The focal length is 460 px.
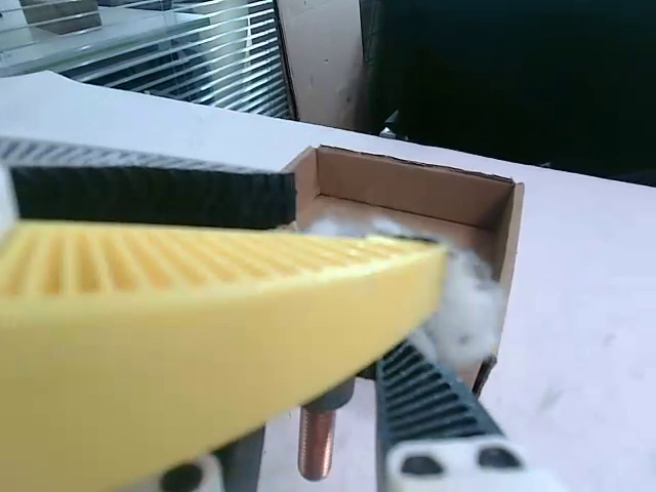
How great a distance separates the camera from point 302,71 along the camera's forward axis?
122.8 centimetres

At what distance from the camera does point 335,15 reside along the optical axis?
1306 millimetres

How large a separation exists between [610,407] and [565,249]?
0.130m

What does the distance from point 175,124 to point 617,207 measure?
0.445m

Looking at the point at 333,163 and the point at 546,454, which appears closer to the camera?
the point at 546,454

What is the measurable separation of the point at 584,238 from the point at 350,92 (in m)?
1.263

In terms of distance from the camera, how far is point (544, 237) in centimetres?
33.5

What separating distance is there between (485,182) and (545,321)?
0.102 metres

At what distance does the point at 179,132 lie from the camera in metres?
0.502

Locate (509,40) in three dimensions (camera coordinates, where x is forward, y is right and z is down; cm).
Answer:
(56.1, 20.9, -24.9)

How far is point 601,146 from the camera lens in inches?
23.38

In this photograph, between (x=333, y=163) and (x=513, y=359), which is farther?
(x=333, y=163)

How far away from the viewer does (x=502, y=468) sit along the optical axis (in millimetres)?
74

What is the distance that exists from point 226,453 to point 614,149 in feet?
2.135

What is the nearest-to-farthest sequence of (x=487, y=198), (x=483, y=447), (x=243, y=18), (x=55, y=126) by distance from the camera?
1. (x=483, y=447)
2. (x=487, y=198)
3. (x=55, y=126)
4. (x=243, y=18)

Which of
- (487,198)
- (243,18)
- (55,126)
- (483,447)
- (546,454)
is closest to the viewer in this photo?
(483,447)

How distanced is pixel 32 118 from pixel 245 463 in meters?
0.593

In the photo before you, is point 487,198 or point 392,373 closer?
point 392,373

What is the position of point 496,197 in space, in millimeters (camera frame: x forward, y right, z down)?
(319, 110, -34)

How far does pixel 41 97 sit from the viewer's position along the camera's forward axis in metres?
0.596

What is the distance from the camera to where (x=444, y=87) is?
2.069ft

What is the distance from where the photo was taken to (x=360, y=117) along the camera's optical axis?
160.1cm

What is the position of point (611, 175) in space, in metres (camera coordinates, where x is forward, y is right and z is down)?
(0.611, 0.361, -0.093)
